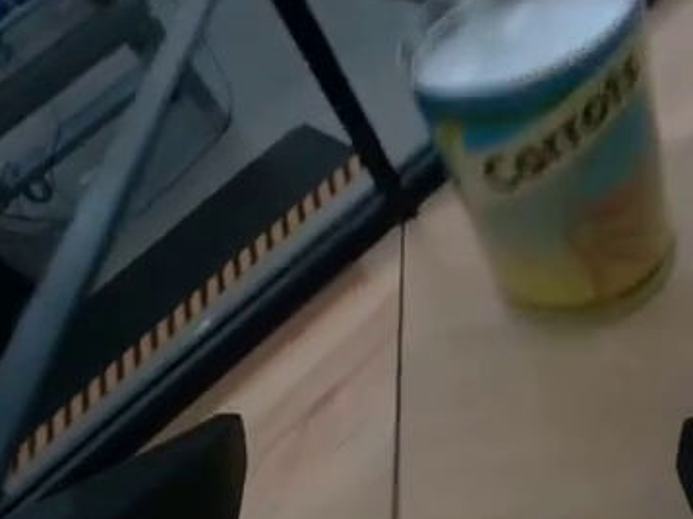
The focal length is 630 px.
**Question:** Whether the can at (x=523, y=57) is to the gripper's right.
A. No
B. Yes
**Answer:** B

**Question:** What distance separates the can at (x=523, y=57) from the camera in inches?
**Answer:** 7 inches

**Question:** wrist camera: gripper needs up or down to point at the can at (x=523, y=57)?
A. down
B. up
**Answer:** B

